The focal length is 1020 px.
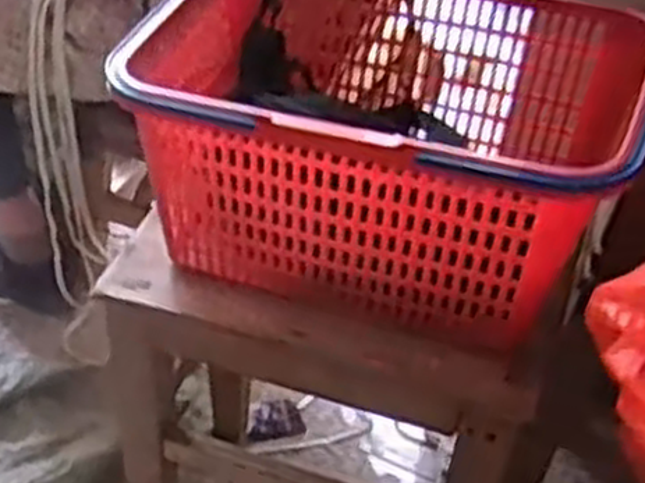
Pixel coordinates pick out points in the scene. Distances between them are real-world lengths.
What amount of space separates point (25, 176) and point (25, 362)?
0.772 feet

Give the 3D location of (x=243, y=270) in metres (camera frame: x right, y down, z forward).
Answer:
(-0.059, 0.022, 0.755)

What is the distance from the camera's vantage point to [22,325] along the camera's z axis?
1303 mm

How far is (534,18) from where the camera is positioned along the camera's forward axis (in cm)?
82.9

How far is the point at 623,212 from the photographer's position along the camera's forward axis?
2.497ft

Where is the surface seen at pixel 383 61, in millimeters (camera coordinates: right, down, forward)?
(47, -144, 875)

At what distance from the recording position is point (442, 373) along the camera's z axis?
775mm

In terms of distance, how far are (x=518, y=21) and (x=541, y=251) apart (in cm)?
25.4

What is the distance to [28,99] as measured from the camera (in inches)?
46.71

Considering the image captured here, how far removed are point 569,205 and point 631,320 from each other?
125 mm

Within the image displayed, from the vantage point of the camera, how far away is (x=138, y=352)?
1164 mm

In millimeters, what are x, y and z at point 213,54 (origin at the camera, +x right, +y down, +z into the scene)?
(-85, -143, 806)

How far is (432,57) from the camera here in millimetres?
864

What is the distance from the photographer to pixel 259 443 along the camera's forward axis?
47.52 inches

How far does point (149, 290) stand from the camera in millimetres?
771

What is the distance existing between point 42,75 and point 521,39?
56.3 centimetres
